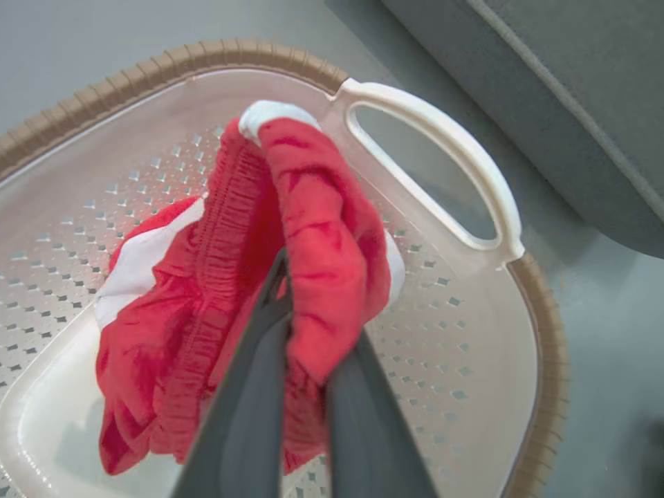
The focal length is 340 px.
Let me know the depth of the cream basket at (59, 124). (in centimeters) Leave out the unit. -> 11.4
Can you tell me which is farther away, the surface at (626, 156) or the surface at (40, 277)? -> surface at (626, 156)
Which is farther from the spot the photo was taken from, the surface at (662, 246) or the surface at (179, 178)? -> surface at (662, 246)
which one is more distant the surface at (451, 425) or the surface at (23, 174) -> surface at (451, 425)
